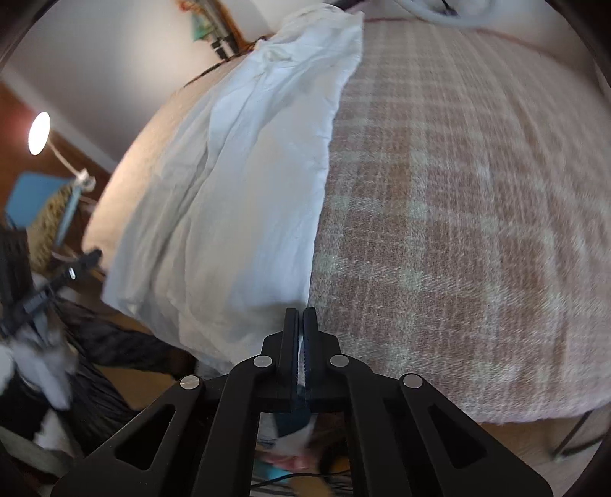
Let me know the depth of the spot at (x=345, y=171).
about 16.0cm
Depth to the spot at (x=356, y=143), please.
about 16.7cm
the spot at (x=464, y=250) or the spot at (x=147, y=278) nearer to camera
the spot at (x=464, y=250)
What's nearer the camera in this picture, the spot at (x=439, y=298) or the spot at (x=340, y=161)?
the spot at (x=439, y=298)
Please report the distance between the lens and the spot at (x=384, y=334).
about 11.1cm
